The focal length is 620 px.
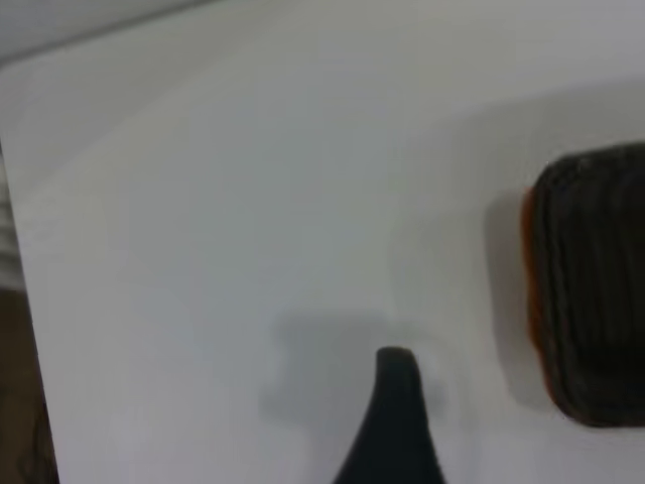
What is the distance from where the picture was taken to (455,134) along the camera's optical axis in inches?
25.01

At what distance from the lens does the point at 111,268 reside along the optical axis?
0.65m

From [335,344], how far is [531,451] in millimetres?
204

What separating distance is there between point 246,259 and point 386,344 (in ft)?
0.55

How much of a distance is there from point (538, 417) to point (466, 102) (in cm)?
31.8

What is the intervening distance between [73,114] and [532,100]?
49.3 centimetres

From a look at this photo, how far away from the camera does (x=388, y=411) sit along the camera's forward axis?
0.10 m

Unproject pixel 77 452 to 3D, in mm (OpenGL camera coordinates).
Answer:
(-247, -199, -610)

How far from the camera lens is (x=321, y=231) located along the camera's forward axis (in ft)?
2.08

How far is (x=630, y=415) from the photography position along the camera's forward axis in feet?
1.50

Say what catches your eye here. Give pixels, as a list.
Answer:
- baskets (595, 283)

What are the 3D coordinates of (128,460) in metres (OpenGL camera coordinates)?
(-0.194, -0.205, -0.603)

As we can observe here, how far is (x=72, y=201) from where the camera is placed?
673mm

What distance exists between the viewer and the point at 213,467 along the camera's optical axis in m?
0.59

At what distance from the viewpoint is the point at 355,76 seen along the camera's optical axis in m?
0.66
